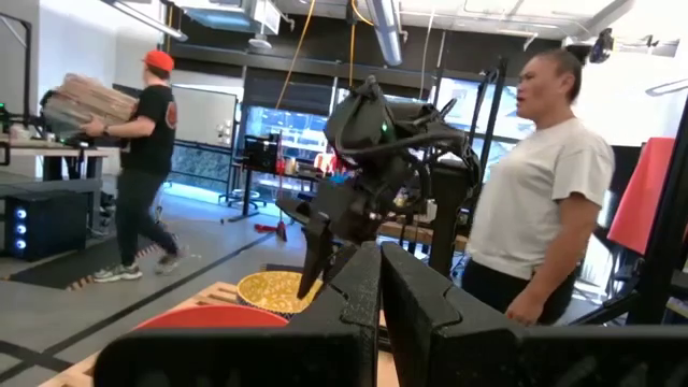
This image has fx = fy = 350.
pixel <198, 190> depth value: 4.92 metres
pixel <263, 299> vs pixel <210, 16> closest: Pixel <263, 299>
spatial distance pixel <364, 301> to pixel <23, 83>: 5.00 metres
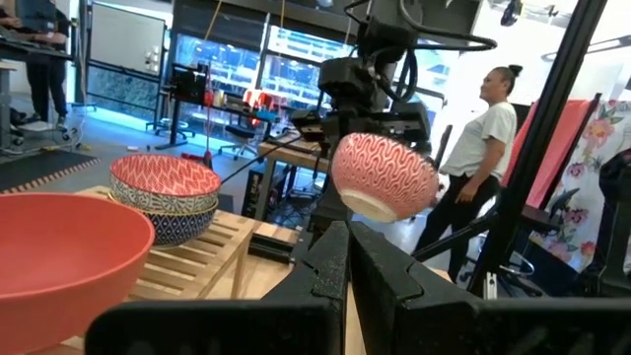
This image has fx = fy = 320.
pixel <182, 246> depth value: 0.40 metres
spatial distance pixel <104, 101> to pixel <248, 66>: 2.07 metres
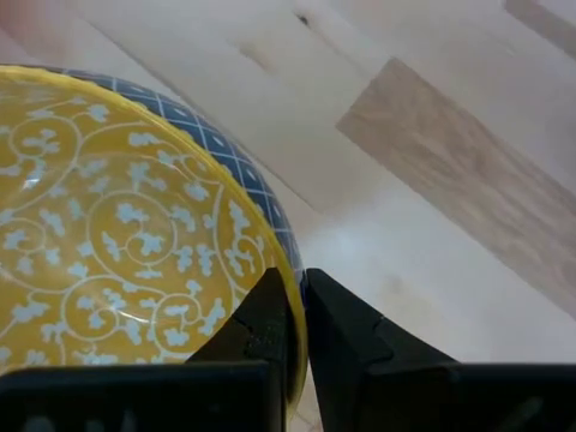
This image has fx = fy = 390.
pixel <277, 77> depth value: 0.26 metres
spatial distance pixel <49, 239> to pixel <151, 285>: 0.04 metres
